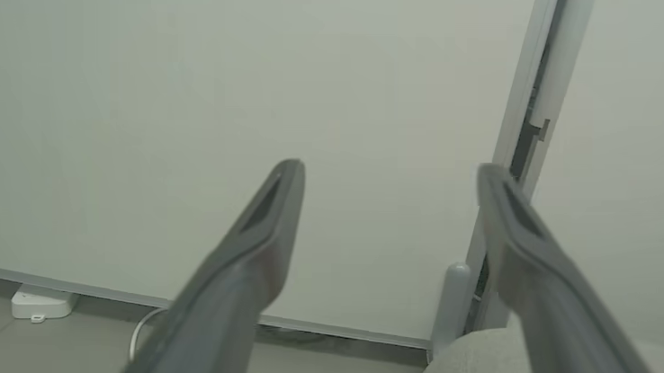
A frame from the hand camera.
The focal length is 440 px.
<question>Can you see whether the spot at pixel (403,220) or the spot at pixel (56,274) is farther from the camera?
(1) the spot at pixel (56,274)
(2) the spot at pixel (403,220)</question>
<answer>(1)</answer>
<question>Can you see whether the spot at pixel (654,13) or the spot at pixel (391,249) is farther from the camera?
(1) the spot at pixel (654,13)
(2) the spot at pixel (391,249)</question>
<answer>(2)</answer>
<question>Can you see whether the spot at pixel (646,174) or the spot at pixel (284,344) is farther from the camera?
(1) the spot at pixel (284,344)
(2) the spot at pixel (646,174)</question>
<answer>(1)</answer>
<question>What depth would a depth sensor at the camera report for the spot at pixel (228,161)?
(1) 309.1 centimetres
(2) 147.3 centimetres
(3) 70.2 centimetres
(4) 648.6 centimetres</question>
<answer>(3)</answer>
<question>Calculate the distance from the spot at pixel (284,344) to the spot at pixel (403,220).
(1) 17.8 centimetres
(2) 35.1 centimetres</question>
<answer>(2)</answer>
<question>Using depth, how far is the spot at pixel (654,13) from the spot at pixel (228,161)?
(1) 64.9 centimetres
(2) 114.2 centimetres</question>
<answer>(1)</answer>
